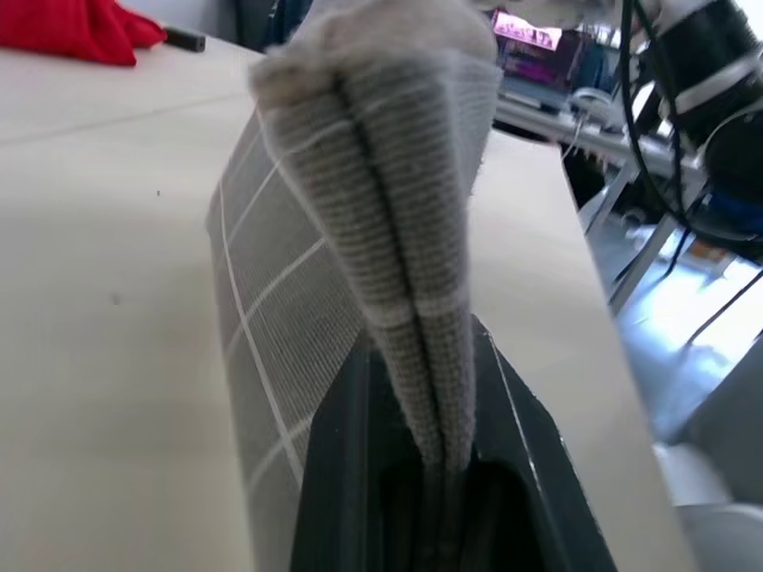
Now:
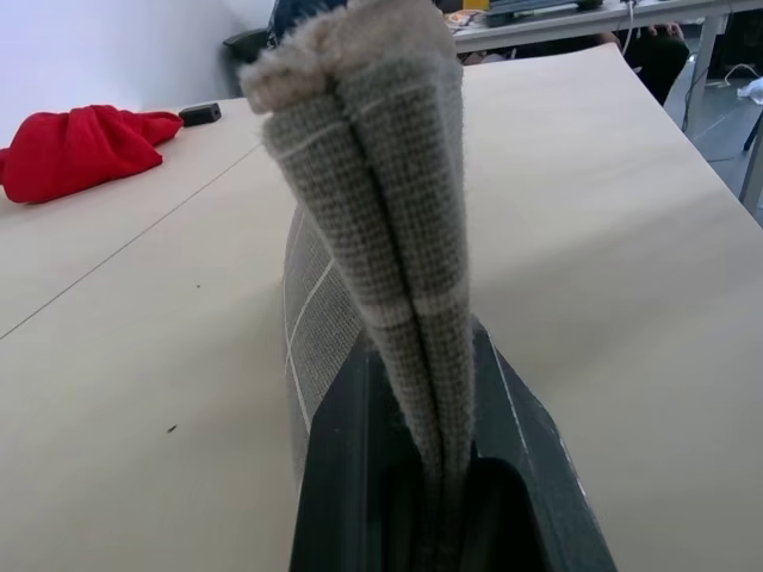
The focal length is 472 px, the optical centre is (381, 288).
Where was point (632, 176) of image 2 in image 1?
[539, 252]
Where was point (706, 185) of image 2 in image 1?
[586, 279]
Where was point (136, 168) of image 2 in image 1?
[106, 59]
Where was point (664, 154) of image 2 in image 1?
[566, 246]
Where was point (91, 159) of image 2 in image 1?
[61, 27]
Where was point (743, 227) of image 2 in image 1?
[599, 315]
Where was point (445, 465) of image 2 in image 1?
on the gripper
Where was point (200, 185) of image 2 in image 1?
[172, 105]
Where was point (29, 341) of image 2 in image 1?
out of view
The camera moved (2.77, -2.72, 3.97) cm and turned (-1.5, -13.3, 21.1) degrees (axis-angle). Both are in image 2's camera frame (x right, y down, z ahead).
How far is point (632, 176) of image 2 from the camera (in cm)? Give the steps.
In image 1: (539, 252)
Lens distortion: small
Corrected for the turn = (539, 252) rotated by (1.5, 13.3, -21.1) degrees = (642, 153)
Shift in y = 153 - 176 = -23 px
Pixels from centre = 153 - 288 = -135 px
Depth = (focal length * move down - pixels from centre * move ahead) / shift = (472 * (-2.72) - (-135) * 3.97) / (-23) = (-1283.84 - (-535.95)) / (-23) = -747.89 / (-23) = 32.5 cm
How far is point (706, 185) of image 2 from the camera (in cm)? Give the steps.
In image 1: (586, 279)
Lens distortion: small
Corrected for the turn = (586, 279) rotated by (1.5, 13.3, -21.1) degrees = (709, 159)
Shift in y = 159 - 185 = -26 px
Pixels from centre = 159 - 288 = -129 px
Depth = (focal length * move down - pixels from centre * move ahead) / shift = (472 * (-2.72) - (-129) * 3.97) / (-26) = (-1283.84 - (-512.13)) / (-26) = -771.71 / (-26) = 29.7 cm
